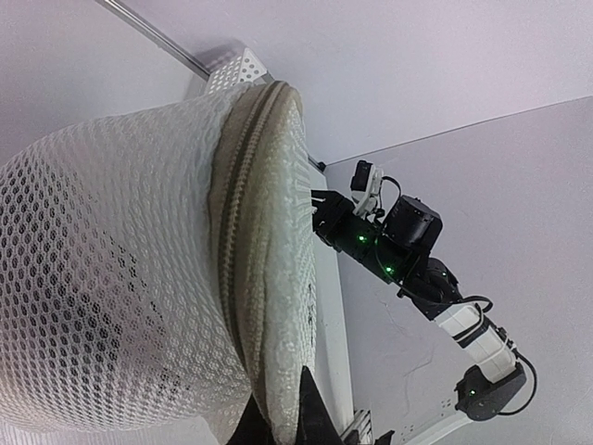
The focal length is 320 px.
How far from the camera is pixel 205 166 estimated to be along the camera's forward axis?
8.1 centimetres

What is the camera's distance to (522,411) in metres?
0.562

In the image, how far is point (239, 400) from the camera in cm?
9.1

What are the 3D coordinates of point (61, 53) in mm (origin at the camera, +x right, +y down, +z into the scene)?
(-243, -176, 246)

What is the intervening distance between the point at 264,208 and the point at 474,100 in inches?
33.03

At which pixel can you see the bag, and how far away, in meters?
(120, 278), 0.079 meters

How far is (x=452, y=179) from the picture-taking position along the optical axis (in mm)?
790

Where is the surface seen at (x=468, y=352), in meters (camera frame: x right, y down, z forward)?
(0.272, 0.204, 0.397)

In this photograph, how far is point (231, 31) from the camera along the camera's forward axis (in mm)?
457

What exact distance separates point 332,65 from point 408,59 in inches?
6.22

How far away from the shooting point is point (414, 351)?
739 mm

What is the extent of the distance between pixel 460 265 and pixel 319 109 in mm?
531

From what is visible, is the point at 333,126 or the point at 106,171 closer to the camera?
the point at 106,171

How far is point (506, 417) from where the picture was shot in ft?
1.904

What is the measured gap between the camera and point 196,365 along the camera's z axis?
85 millimetres

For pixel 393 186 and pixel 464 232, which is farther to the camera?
pixel 393 186

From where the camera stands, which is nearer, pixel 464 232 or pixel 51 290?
pixel 51 290

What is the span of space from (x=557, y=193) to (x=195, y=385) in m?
0.937
